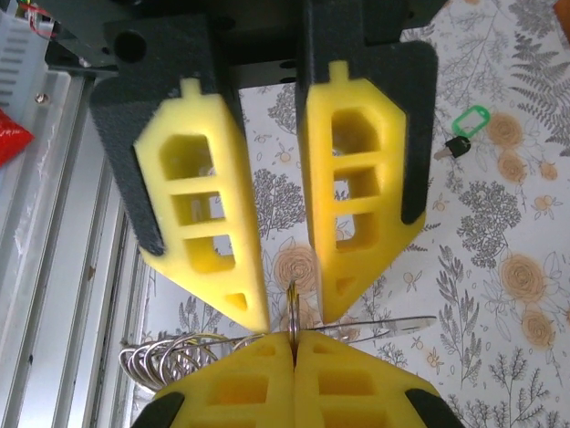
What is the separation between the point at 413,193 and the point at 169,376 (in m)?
0.228

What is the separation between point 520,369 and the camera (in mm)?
276

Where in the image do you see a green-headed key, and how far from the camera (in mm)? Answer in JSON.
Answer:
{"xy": [467, 122], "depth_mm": 343}

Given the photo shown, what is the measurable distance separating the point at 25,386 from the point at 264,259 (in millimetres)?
178

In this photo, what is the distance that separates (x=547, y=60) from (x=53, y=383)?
549 millimetres

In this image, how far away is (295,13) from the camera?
0.080m

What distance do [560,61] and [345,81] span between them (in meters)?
0.455

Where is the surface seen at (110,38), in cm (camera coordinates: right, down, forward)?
(-3.5, -3.5, 7.1)

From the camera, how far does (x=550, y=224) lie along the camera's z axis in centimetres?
32.1

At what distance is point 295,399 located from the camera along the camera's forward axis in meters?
0.061

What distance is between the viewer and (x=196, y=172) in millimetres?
90

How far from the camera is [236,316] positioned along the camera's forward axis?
92 millimetres

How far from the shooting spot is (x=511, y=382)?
0.271 m

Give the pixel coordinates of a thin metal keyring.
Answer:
(292, 306)

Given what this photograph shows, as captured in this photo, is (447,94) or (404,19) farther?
(447,94)

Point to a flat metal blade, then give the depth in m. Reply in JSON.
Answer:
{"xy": [396, 324], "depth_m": 0.276}

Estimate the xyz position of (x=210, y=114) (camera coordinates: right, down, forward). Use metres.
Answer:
(-0.015, -0.021, 0.074)

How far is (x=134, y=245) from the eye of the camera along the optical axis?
27.4 centimetres

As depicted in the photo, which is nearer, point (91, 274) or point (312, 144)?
point (312, 144)

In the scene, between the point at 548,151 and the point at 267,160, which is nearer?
the point at 267,160
